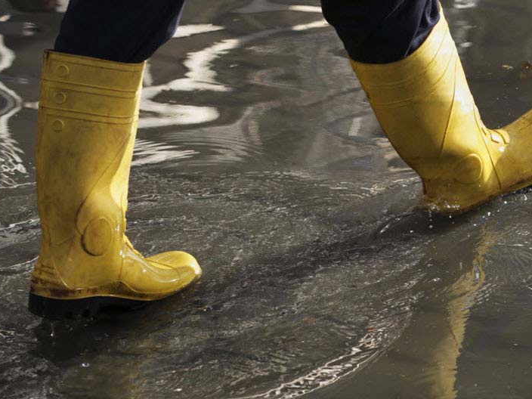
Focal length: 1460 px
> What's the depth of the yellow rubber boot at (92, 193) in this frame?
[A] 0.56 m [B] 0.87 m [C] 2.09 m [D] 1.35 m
[C] 2.09 m
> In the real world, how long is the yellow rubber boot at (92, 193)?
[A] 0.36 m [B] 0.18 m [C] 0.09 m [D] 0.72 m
[A] 0.36 m
